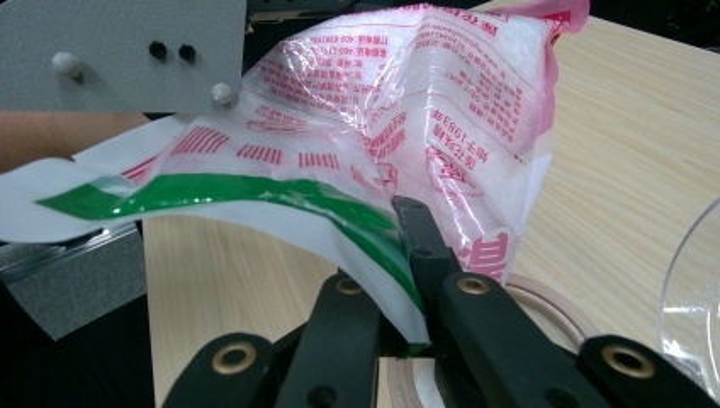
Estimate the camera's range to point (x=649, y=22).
127.8 cm
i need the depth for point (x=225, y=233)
32.6 cm
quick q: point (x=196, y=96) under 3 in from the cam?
nope
